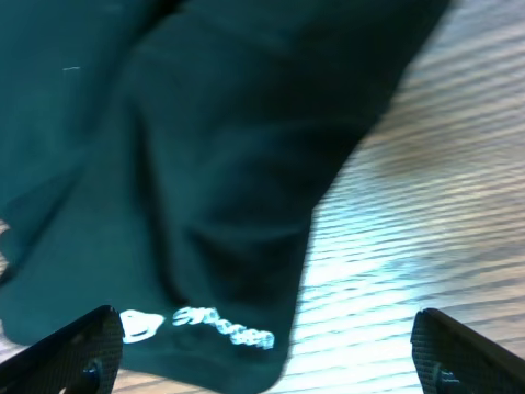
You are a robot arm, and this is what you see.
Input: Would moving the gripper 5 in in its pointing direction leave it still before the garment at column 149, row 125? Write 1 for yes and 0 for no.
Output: 0
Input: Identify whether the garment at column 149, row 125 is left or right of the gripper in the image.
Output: left
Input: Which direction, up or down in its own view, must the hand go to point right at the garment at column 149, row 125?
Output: up
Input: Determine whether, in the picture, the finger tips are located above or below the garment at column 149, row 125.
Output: below
